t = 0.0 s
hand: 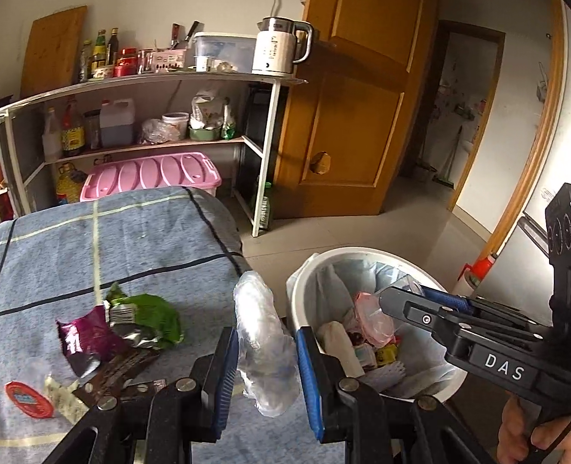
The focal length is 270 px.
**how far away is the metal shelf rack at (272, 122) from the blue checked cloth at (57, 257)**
86.8 cm

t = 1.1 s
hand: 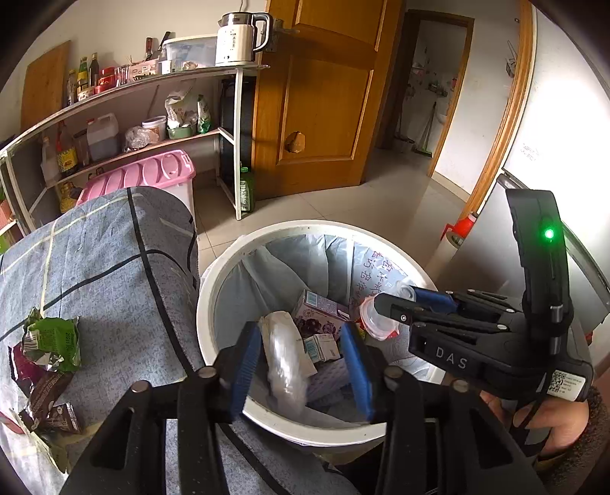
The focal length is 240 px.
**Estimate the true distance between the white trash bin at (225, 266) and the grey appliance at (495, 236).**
62.4 cm

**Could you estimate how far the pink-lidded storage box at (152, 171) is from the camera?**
76.1 cm

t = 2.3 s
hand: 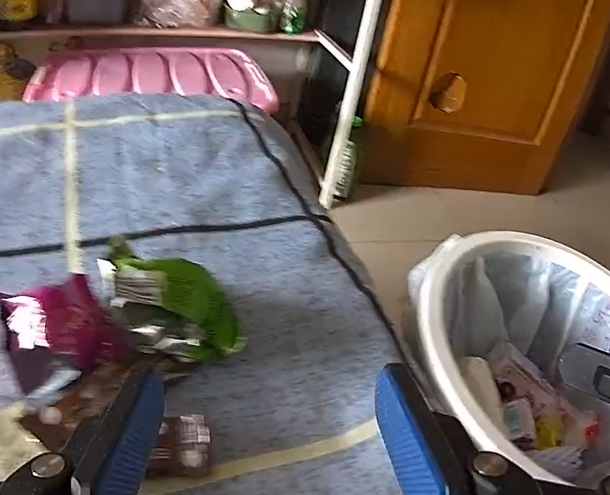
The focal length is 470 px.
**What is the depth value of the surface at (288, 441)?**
19.5 cm

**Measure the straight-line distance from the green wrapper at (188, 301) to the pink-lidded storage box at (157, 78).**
89.1 cm

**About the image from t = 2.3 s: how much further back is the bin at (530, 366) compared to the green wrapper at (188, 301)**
17.4 cm

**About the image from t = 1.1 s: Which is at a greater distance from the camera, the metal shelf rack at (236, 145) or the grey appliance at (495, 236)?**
the metal shelf rack

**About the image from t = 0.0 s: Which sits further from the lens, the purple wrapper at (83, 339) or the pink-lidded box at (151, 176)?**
the pink-lidded box

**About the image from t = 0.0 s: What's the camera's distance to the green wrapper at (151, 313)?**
18.4 cm

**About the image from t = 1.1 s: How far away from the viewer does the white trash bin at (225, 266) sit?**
22.2 cm

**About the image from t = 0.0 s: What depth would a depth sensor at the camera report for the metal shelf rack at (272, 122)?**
95.0 cm

